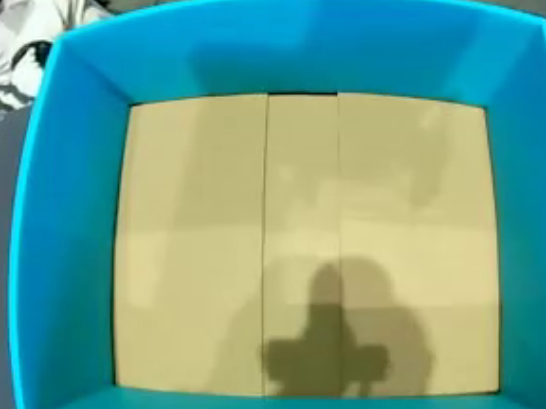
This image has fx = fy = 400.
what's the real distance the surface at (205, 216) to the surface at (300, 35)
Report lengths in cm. 17.6 cm
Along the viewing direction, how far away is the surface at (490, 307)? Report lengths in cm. 30.6 cm
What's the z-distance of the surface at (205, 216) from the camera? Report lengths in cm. 35.9 cm
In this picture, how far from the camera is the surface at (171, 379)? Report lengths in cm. 32.6 cm
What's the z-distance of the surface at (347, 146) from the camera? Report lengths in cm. 35.9 cm
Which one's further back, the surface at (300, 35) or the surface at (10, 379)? the surface at (10, 379)
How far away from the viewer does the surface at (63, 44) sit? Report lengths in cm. 27.7 cm
